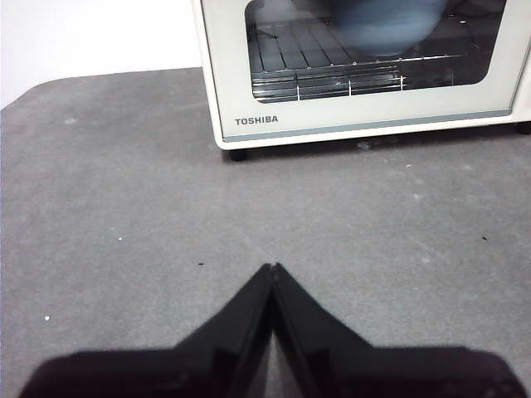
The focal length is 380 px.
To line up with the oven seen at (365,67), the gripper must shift right.
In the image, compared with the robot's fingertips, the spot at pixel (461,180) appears higher.
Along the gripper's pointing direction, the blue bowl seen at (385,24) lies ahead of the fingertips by 254 mm.
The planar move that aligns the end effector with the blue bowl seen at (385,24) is 97 mm to the right and 98 mm up.
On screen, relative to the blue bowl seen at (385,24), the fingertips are lower.
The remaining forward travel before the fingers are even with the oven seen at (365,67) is 264 mm.
